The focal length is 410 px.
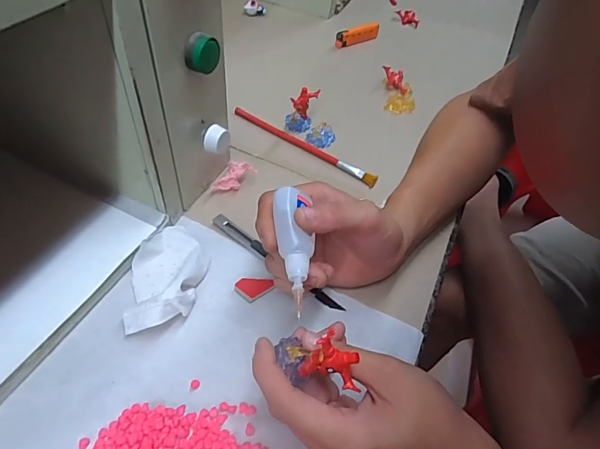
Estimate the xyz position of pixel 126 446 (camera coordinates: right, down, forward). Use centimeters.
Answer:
(-11.3, 14.5, 27.0)

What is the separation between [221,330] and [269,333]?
3.8 centimetres

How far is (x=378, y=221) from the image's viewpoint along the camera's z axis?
0.991ft

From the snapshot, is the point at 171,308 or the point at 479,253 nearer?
the point at 171,308

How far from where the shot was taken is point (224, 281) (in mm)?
357

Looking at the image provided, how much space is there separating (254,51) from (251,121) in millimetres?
209

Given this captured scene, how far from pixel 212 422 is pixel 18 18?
10.14 inches

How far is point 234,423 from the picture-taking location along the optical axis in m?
0.286

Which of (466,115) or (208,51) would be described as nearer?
(208,51)

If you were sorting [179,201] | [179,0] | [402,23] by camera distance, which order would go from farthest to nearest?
1. [402,23]
2. [179,201]
3. [179,0]

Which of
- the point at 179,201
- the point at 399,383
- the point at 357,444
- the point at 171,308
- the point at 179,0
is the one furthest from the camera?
the point at 179,201

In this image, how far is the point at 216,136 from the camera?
36.9 centimetres

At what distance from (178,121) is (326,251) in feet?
0.536

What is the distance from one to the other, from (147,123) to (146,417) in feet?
0.682

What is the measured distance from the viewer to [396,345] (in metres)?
0.333

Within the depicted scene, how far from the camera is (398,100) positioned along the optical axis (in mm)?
555

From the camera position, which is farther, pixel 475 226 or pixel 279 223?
pixel 475 226

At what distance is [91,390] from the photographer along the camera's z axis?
29.4 centimetres

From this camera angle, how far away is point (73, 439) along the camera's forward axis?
0.899ft

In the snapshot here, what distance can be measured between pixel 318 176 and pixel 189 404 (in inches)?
10.31

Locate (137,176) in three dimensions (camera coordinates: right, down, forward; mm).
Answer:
(-138, -41, 353)

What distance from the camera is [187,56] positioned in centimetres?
31.3

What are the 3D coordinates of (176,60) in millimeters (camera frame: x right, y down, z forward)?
(-92, -122, 308)
